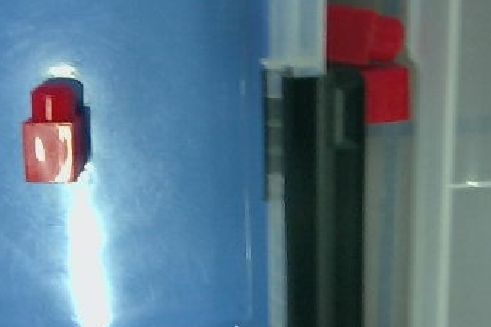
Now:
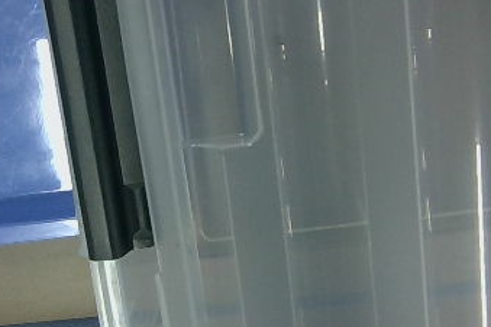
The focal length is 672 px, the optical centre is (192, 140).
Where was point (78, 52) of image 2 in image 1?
[322, 292]
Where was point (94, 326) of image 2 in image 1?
out of view
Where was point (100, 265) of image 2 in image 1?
out of view
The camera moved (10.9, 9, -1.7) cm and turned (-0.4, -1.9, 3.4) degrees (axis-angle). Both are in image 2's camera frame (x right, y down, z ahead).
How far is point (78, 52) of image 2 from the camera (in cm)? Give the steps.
In image 1: (322, 292)
Lens distortion: small
Without the rotation = (322, 292) rotated by (0.4, 1.9, -3.4) degrees = (354, 279)
Disparity in x = 354 - 78 = 276 px
Pixels from centre = 354 - 192 = 162 px
Depth = (focal length * move right - pixels from centre * move ahead) / disparity = (672 * 10.9 - 162 * (-1.7)) / 276 = (7324.8 - (-275.4)) / 276 = 7600.2 / 276 = 27.5 cm
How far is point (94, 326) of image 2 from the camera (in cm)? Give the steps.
In image 1: out of view, so can't triangulate
Depth ≈ 49.6 cm
